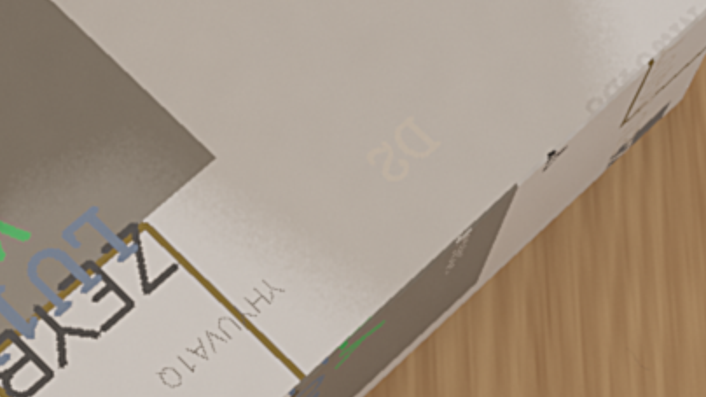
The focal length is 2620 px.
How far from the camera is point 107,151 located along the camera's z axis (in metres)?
0.523

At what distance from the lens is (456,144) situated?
53.4cm

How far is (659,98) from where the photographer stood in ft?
1.927

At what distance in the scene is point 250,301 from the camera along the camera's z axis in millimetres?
513

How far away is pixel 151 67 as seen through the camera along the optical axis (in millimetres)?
532

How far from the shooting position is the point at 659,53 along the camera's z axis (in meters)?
0.549

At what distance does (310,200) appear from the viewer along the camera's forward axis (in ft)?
1.720

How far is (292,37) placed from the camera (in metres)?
0.539

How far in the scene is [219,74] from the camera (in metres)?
0.533
